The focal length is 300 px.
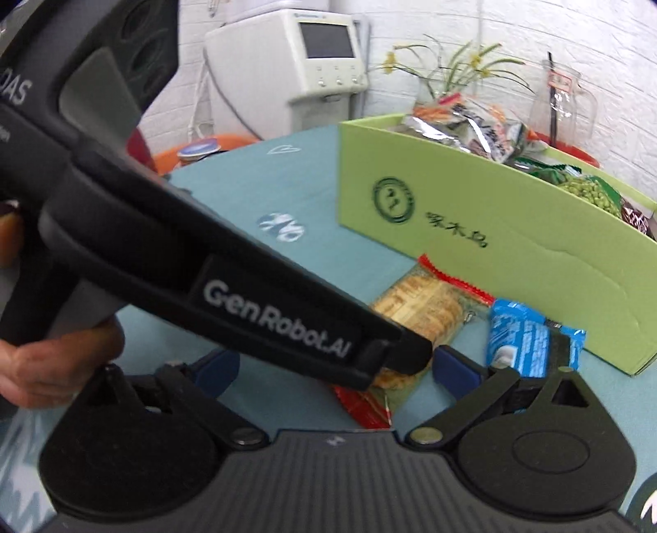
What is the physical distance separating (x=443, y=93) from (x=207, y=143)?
0.59m

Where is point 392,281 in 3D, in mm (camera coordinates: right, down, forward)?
(36, 6, 208)

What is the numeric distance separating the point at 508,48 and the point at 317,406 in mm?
698

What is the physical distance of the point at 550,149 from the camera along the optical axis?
23.6cm

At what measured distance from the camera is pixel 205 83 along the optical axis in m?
0.80

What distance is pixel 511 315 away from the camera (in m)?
0.17

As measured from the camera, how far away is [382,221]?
0.759ft

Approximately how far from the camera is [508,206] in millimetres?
158

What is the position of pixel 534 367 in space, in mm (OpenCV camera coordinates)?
(93, 45, 120)

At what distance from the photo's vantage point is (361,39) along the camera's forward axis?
620 millimetres

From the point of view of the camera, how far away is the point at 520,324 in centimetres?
14.7

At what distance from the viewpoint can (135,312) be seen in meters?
0.18

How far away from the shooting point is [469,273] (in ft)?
0.66

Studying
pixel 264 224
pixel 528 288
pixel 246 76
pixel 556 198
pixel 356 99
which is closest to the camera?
pixel 556 198

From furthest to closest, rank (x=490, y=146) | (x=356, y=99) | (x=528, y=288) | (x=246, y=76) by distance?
(x=356, y=99)
(x=246, y=76)
(x=490, y=146)
(x=528, y=288)

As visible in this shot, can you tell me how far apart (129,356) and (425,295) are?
0.584 feet

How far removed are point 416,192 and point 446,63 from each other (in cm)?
56.6

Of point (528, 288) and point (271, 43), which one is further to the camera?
point (271, 43)

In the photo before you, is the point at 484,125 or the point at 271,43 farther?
the point at 271,43

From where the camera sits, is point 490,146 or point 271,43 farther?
point 271,43

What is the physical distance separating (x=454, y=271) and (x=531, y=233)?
65 mm

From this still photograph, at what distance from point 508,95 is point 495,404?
2.173 ft

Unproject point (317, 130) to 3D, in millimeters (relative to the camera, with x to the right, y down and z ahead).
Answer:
(-42, -272, 541)
